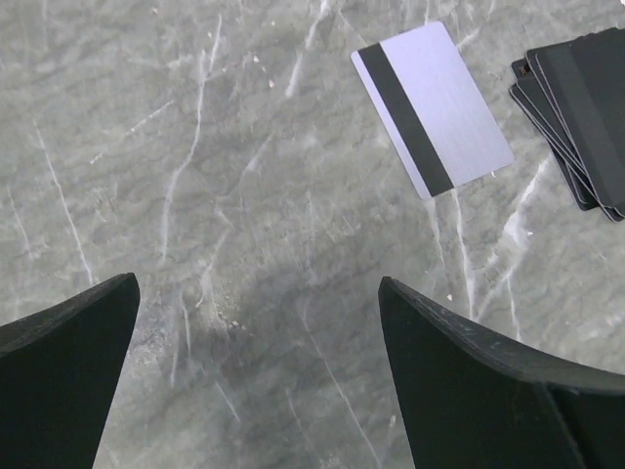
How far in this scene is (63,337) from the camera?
0.09m

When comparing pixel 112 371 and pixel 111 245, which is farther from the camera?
pixel 111 245

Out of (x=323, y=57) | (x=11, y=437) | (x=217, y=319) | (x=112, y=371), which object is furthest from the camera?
(x=323, y=57)

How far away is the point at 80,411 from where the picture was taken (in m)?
0.10

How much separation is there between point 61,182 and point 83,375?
5.01 inches

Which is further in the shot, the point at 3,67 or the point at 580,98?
the point at 580,98

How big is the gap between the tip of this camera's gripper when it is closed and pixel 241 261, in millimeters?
52

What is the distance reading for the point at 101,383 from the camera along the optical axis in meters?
0.11

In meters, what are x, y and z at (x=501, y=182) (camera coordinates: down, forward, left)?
(-0.026, 0.219, -0.094)

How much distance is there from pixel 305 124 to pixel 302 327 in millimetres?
100

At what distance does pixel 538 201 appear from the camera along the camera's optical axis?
219mm

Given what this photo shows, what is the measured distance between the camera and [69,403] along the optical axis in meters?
0.10

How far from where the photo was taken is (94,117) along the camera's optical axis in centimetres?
20.1

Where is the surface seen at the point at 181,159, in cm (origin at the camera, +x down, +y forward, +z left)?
(-3.7, 20.2, 6.5)

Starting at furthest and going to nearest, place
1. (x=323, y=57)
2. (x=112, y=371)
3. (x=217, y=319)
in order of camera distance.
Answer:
(x=323, y=57) → (x=217, y=319) → (x=112, y=371)

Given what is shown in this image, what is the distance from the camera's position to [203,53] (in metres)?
0.21

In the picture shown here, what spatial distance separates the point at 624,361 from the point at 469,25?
184mm

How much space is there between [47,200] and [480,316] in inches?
8.44

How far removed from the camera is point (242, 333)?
19.2 cm

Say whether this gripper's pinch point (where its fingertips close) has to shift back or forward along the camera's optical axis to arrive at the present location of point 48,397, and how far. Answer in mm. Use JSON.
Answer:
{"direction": "back", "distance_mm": 62}

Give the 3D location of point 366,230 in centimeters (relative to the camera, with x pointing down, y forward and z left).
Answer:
(-0.2, 20.7, -2.6)

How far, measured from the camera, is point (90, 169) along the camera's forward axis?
0.645 ft

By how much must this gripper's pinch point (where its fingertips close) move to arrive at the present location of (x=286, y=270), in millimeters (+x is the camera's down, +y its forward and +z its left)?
(-2, 51, -7)

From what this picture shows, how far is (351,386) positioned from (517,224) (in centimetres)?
11.3

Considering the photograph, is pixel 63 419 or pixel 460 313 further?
pixel 460 313

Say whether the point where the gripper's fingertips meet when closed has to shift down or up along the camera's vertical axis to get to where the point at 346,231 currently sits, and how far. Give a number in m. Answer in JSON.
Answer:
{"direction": "up", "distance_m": 0.020}

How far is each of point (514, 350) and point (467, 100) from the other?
0.17 m
